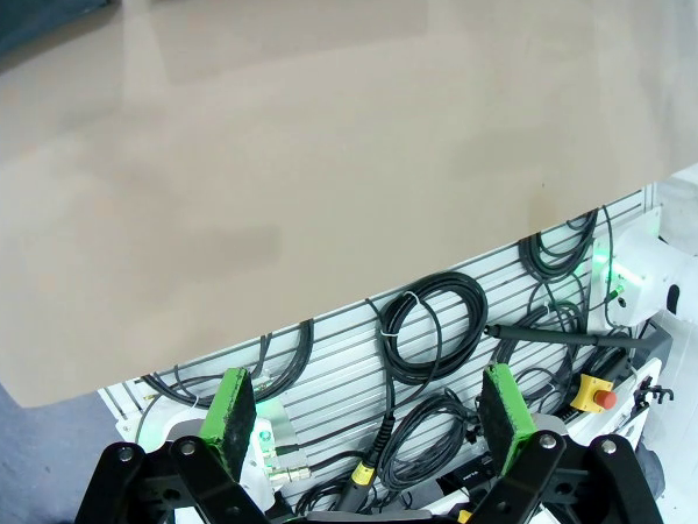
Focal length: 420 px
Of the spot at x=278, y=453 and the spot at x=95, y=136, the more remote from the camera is the spot at x=278, y=453.
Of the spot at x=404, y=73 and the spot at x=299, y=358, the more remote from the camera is the spot at x=299, y=358.
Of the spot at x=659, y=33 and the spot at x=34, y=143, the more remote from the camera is the spot at x=659, y=33.
